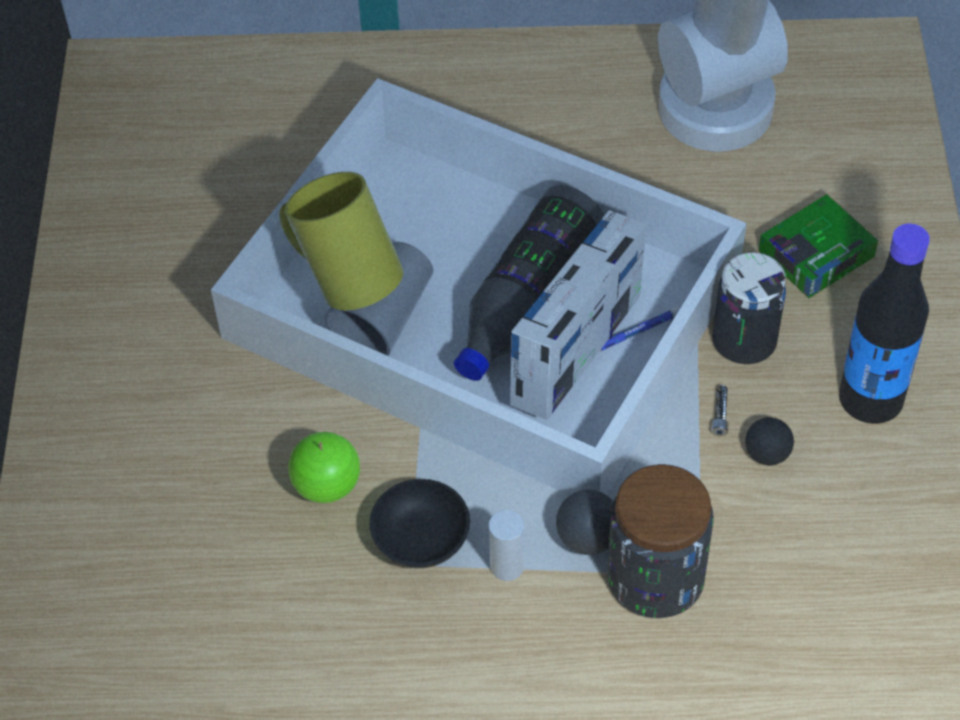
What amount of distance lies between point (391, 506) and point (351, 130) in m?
0.400

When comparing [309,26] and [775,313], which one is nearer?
[775,313]

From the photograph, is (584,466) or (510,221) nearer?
(584,466)

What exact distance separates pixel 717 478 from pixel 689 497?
0.163m

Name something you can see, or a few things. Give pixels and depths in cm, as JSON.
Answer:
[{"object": "ball", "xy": [585, 521], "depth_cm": 164.9}, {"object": "bowl", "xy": [419, 523], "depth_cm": 170.8}]

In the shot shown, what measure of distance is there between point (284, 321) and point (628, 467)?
0.337m

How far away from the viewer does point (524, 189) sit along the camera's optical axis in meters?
1.922

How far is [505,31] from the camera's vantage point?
2.065m

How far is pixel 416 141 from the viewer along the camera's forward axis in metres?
1.952

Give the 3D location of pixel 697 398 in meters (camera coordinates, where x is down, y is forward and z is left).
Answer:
(0.035, 1.784, -0.200)

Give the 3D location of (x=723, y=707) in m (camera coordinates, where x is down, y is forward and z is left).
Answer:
(0.288, 1.604, -0.201)

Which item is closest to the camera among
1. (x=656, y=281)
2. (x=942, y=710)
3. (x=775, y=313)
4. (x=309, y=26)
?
(x=942, y=710)

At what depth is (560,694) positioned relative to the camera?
161.4cm

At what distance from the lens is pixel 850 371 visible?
1.729 metres

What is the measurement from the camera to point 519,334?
167.8 centimetres

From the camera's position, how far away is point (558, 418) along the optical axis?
1.771 metres

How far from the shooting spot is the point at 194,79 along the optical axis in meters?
2.034

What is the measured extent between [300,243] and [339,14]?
1.770 meters
